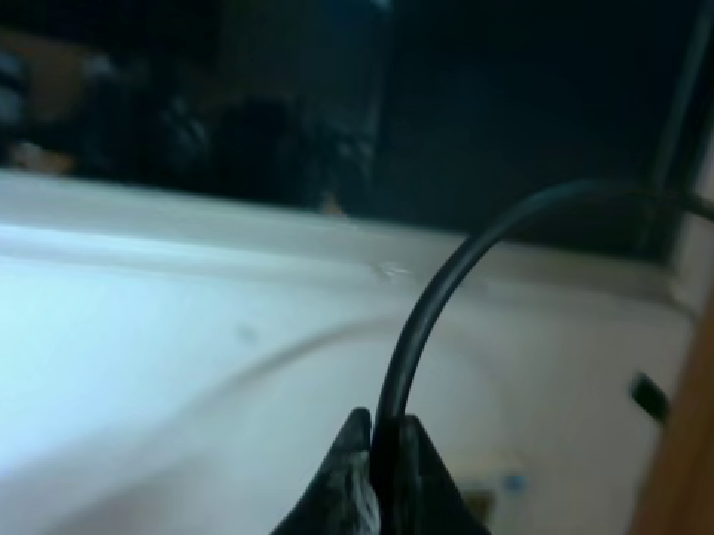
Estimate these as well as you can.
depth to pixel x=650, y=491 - 13.5 inches
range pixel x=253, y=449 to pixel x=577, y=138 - 11.4 inches
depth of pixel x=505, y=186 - 12.4 inches
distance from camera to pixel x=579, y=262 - 12.9 inches
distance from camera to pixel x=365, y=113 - 11.4 inches
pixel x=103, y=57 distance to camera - 10.4 inches
